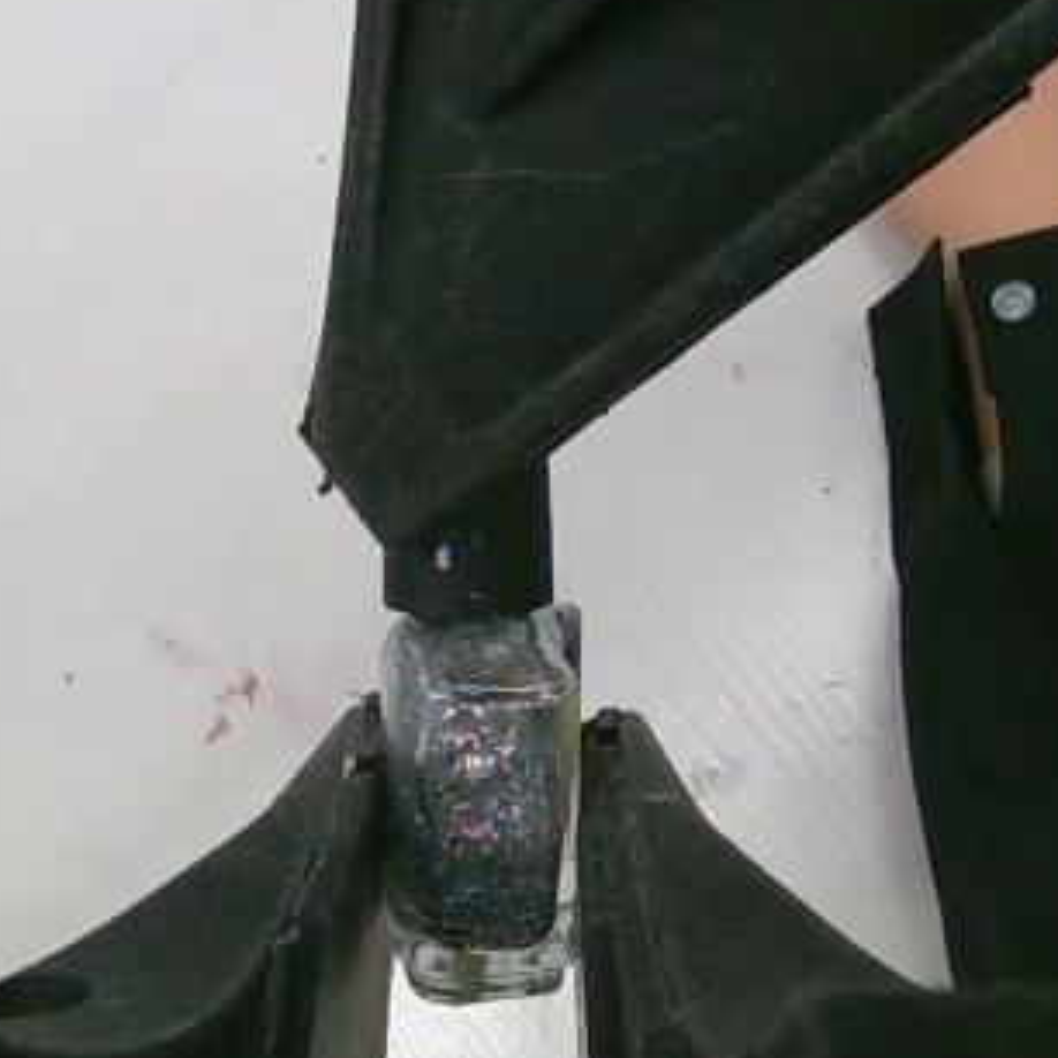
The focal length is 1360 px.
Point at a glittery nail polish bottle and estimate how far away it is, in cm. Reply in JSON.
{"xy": [478, 658], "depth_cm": 12.0}
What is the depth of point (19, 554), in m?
0.458
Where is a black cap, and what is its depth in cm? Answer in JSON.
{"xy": [489, 558], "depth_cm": 12.4}
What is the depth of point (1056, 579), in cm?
35.8
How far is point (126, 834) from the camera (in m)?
0.423
